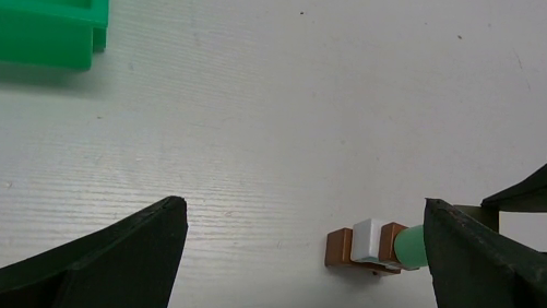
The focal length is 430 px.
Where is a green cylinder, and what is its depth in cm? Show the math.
Location: (409, 248)
Edge pixels: (407, 229), (412, 268)
Size in pixels = sqrt((412 - 407)^2 + (268 - 229)^2) = 39 px
True size ≈ 2.8 cm
Distance from the camera = focal length * true size / size in pixels = 430 * 2.8 / 39 = 30.9 cm
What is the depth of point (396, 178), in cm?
43.7
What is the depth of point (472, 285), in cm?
10.2
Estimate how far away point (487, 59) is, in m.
0.571
